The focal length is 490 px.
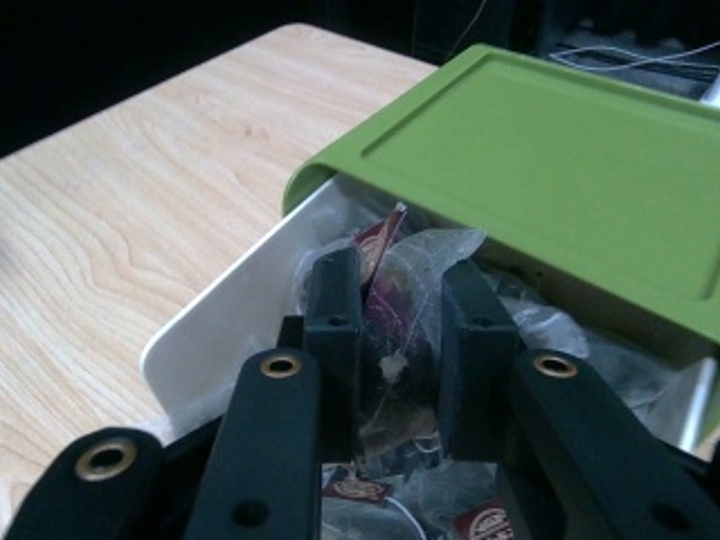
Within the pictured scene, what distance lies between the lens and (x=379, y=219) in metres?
0.189

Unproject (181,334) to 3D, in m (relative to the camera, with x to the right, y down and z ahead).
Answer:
(-0.056, 0.020, 0.151)

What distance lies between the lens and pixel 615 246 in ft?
0.492

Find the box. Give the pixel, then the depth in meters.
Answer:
(203,327), 0.158 meters

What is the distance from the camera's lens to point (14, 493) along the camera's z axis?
22.0 centimetres

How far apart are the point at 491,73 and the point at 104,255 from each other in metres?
0.267

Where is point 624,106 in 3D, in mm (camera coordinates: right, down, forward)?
(111, -69, 209)

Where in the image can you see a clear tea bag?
[403, 295]

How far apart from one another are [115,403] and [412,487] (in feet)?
0.575

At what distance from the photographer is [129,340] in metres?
0.279

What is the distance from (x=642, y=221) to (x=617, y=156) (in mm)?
37

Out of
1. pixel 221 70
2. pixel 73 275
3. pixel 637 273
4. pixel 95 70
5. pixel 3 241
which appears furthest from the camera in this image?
pixel 95 70

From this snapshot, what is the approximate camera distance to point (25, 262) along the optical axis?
0.322m

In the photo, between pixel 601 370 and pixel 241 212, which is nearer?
pixel 601 370

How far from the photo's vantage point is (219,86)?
0.486 m

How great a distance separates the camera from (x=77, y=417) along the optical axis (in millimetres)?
247

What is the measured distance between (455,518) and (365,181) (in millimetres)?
109

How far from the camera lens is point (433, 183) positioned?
0.172 metres

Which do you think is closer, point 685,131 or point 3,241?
point 685,131
